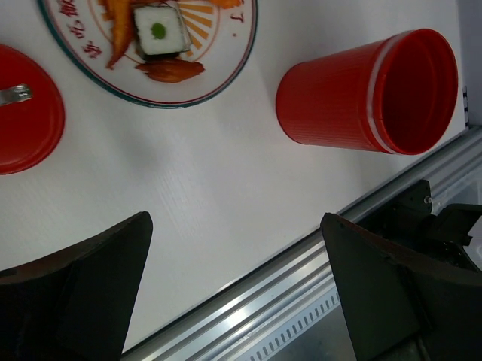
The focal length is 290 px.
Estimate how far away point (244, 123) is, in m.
0.349
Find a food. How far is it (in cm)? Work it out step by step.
Position in the image: (163, 33)
Endpoints: (138, 34), (183, 24)
Apparent span = √((183 - 138)² + (34 - 24)²) = 46 px
True span ≈ 4.4 cm
Depth = focal length × true span / apparent span = 290 × 4.4 / 46 = 27.7 cm
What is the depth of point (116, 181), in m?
0.300
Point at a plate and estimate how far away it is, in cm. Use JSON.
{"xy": [221, 33], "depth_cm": 31.1}
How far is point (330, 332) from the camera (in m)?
0.486
